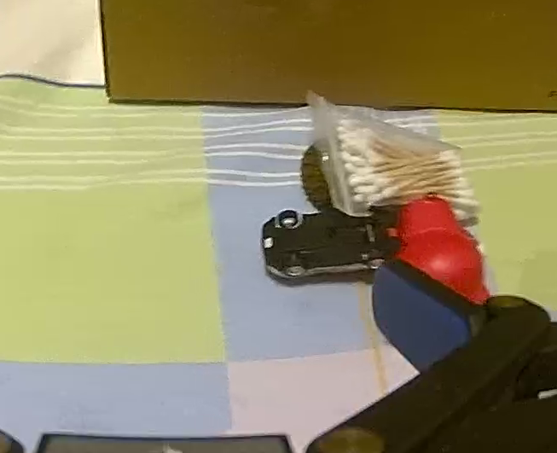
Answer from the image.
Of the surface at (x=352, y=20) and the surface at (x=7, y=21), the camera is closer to the surface at (x=352, y=20).
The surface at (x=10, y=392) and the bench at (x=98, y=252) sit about 8 cm from each other.
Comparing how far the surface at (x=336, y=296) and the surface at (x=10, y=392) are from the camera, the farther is the surface at (x=336, y=296).
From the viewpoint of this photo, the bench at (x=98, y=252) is 30 cm away.
